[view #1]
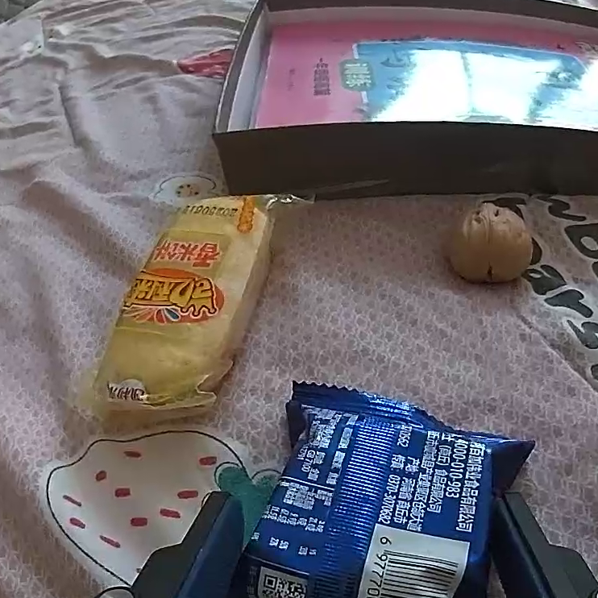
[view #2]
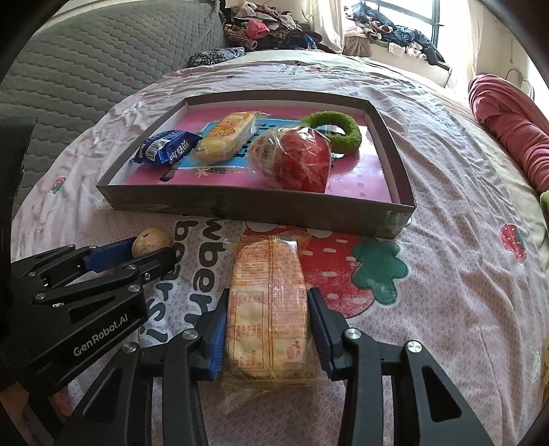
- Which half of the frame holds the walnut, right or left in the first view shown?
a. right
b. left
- a.
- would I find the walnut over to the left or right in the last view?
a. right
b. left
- b.
